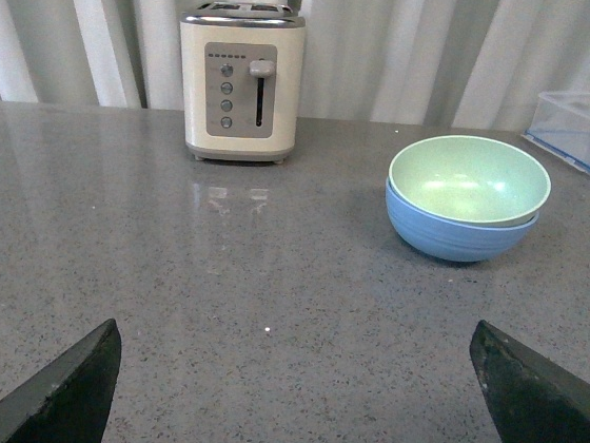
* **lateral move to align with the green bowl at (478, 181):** right 22.3 centimetres
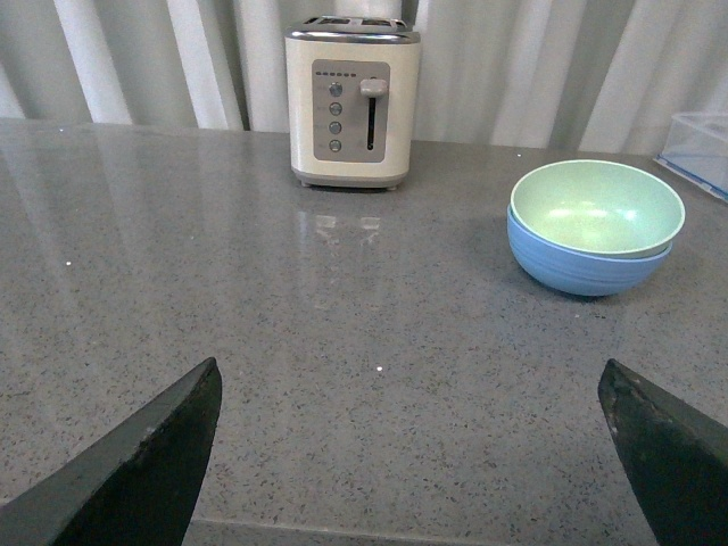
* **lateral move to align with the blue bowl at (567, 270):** right 15.0 centimetres
